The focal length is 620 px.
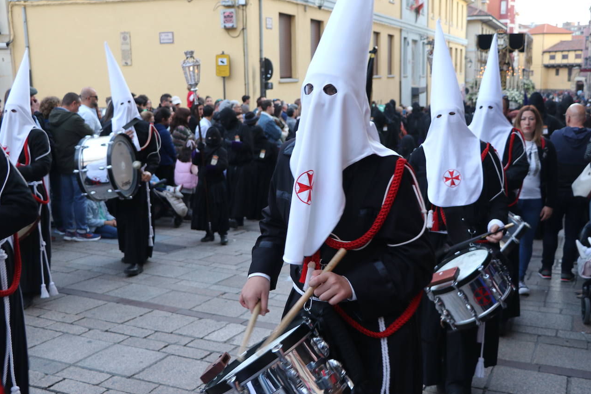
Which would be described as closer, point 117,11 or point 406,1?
point 117,11

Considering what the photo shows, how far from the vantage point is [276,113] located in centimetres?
1281

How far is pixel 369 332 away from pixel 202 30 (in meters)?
15.7

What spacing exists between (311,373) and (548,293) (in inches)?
204

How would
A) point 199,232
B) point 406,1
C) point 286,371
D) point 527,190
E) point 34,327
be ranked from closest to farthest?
point 286,371 → point 34,327 → point 527,190 → point 199,232 → point 406,1

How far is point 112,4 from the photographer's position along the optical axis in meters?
17.6

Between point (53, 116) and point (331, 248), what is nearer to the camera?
point (331, 248)

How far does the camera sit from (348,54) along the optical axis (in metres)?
2.38

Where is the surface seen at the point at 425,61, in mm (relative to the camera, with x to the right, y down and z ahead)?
(7087, -7403, 33662)

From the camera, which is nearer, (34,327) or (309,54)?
(34,327)

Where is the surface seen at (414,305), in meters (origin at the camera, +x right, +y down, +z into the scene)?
(0.49, 0.44, 2.53)

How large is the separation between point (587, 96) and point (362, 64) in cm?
6724

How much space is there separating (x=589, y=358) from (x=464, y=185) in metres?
1.85

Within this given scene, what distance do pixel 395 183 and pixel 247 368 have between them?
2.93ft

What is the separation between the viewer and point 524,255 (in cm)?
663

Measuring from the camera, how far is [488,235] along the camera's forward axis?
4191 mm

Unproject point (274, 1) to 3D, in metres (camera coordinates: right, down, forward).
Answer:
(-0.58, -5.48, 17.27)

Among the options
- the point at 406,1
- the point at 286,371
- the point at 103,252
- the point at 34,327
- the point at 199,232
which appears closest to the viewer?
the point at 286,371

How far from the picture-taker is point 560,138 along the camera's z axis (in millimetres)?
7536

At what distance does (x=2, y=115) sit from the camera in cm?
627

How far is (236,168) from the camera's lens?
10.2 m

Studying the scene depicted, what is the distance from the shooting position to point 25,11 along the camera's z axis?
18065 millimetres

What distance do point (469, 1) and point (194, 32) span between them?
34689 mm
